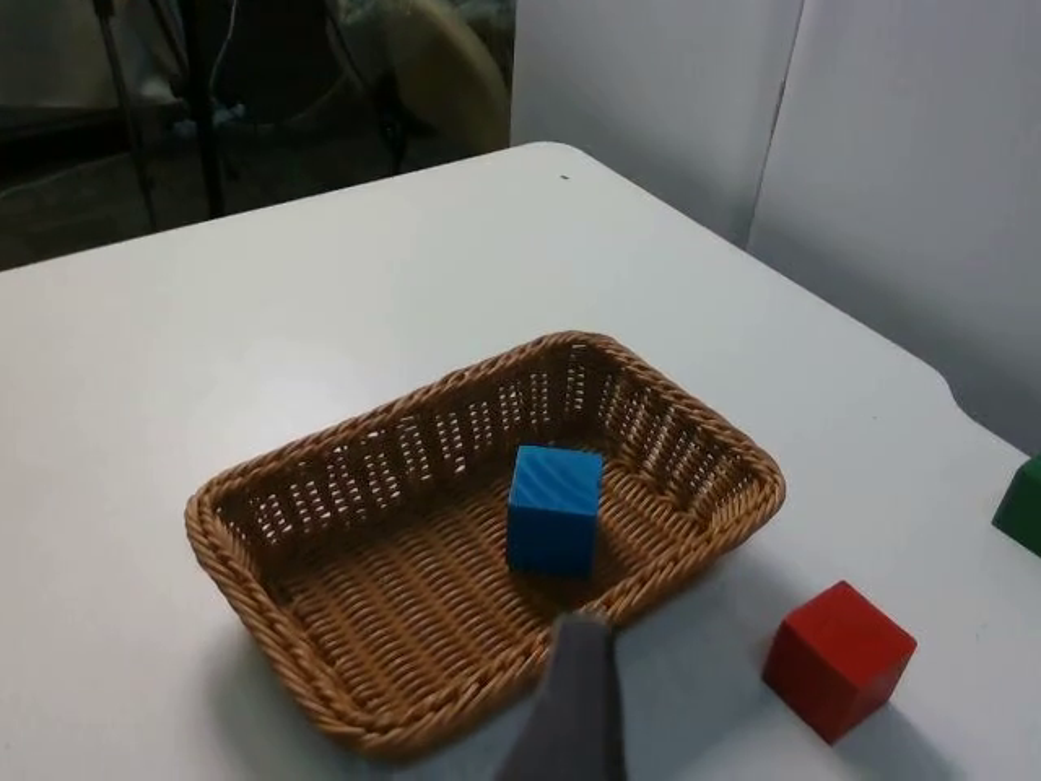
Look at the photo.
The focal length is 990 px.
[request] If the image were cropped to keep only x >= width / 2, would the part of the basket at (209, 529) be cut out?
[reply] yes
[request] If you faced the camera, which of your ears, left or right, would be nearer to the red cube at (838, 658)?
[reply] left
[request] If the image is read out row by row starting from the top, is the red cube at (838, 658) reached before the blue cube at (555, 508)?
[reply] no
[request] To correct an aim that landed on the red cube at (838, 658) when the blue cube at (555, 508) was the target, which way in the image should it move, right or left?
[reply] left
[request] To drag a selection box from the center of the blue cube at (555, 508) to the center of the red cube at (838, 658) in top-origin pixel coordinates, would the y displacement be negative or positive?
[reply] positive
